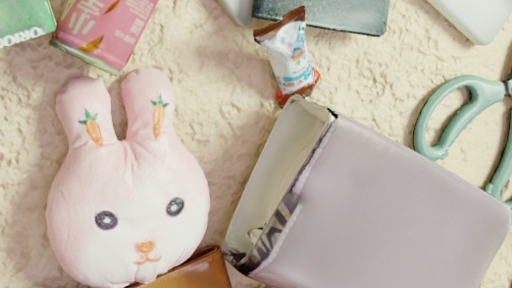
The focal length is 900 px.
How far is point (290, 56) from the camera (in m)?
0.685
